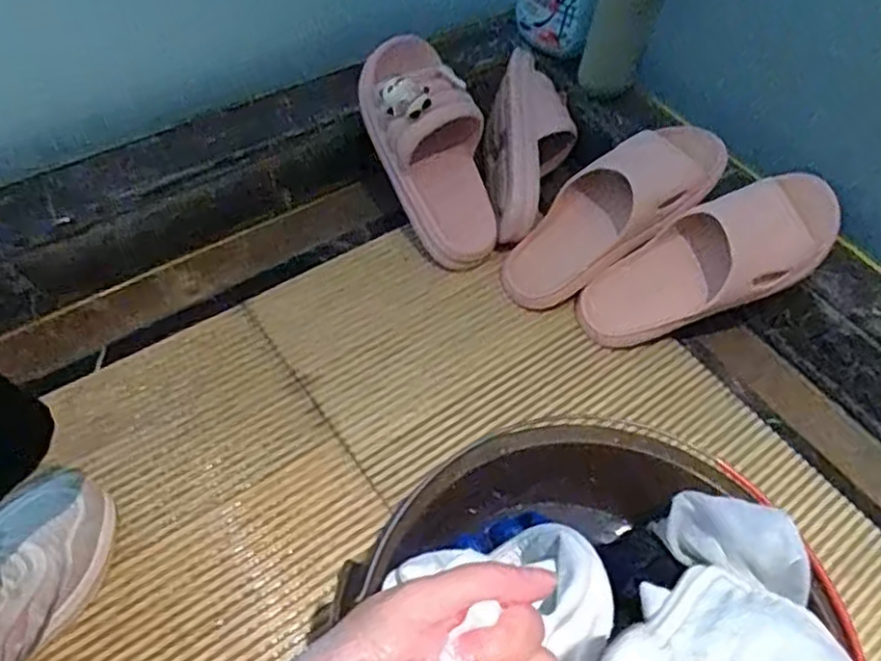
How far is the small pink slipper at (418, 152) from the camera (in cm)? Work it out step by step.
Edges: (383, 42), (487, 256)
Physical size across the view: about 25.0 cm
Size in pixels = sqrt((487 - 383)^2 + (256 - 42)^2) = 238 px
Focal length: about 690 px
Distance from the camera = focal length * physical size / size in pixels = 690 * 25.0 / 238 = 72.5 cm
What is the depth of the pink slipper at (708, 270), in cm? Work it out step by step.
Edges: (577, 319), (839, 204)
Physical size across the view: about 28.2 cm
Size in pixels = sqrt((839 - 577)^2 + (319 - 204)^2) = 286 px
Distance from the camera = focal length * physical size / size in pixels = 690 * 28.2 / 286 = 68.0 cm
